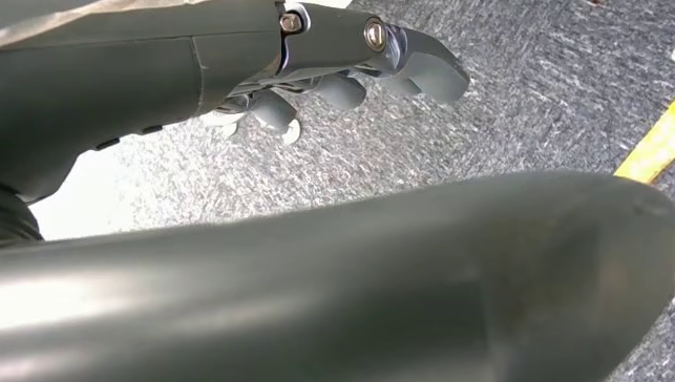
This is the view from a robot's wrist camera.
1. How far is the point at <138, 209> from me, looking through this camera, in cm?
Depth: 128.1cm.
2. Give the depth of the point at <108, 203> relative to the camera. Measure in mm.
The camera is 1372mm from the point at <108, 203>.
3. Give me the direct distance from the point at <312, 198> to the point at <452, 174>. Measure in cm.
Just about 31.5cm.
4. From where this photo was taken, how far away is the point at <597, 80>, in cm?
The point at <597, 80> sits about 57.6cm away.
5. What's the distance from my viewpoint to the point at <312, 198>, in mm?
Looks like 909mm.
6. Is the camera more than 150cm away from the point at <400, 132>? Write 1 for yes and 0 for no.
0
